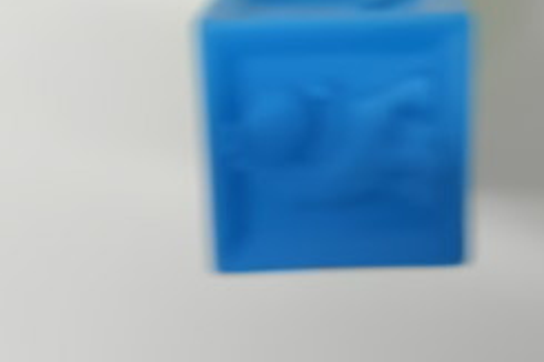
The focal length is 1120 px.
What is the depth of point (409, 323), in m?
0.338
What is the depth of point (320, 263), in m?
0.227
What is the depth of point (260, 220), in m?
0.225
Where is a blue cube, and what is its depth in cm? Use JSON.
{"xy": [336, 76], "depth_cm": 21.9}
